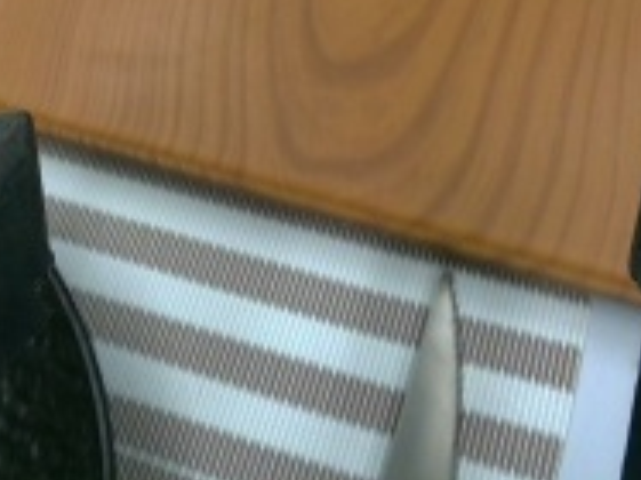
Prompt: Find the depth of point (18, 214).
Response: 4 inches

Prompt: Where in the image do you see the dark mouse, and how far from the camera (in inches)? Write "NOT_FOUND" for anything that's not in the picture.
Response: NOT_FOUND

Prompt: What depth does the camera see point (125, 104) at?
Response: 8 inches

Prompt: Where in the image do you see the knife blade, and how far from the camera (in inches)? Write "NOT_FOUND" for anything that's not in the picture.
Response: (419, 454), 7 inches

